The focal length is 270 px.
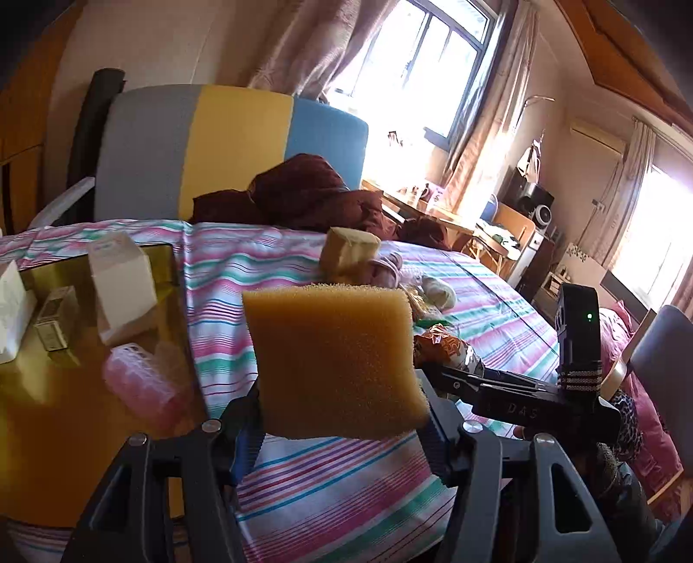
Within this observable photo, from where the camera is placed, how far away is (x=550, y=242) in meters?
2.142

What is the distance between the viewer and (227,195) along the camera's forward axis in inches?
21.53

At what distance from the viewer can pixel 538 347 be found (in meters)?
0.465

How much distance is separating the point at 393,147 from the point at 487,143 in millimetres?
771

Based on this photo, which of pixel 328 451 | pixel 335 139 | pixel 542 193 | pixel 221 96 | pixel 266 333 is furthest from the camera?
pixel 542 193

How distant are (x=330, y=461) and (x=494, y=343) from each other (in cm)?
37.1

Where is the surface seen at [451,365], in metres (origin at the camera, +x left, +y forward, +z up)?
(-0.088, 0.194, -0.049)

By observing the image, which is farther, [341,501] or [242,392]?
[242,392]

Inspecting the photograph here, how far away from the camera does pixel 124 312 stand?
164mm

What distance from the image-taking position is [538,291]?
7.281 feet

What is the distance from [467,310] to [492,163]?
1592 millimetres

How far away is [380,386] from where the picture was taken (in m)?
0.088

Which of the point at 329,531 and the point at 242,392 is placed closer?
the point at 329,531

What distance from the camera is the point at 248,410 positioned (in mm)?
85

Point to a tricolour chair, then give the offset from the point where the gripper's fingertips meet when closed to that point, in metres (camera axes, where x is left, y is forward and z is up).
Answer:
[234,147], offset (0.390, 0.669, 0.603)

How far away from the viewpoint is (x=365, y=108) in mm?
1200

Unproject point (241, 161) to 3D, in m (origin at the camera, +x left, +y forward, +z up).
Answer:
(0.369, 0.833, 0.522)
